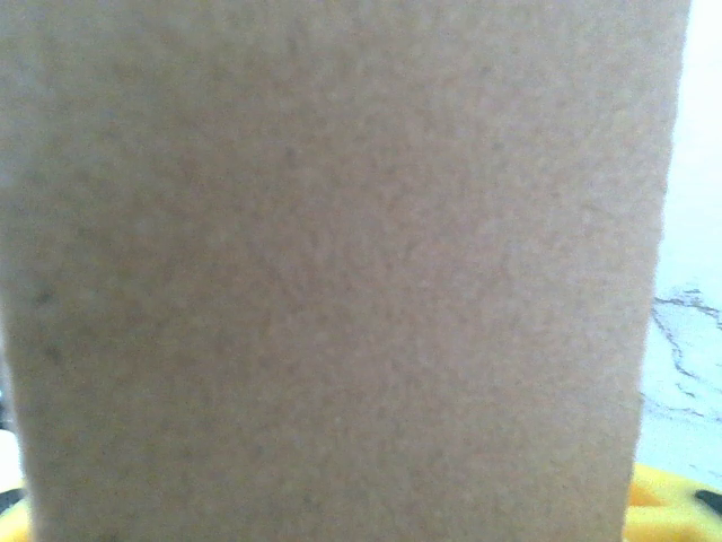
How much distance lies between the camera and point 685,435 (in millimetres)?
109

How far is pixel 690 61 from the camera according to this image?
9.3 centimetres

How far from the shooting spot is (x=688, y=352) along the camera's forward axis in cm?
10.5

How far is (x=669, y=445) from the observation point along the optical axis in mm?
113

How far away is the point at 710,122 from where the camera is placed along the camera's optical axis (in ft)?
0.303

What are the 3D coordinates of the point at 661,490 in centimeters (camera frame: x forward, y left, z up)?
(6.3, -4.3, -3.1)

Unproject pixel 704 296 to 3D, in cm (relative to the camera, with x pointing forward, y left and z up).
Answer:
(10.0, -7.8, -0.5)

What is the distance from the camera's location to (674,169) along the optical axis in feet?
0.326

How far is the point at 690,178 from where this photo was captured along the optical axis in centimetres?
9.7

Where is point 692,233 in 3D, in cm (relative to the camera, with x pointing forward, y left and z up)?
(9.9, -7.5, 0.9)

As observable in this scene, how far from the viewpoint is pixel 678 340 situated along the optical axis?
106 mm

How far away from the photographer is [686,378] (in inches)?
4.18
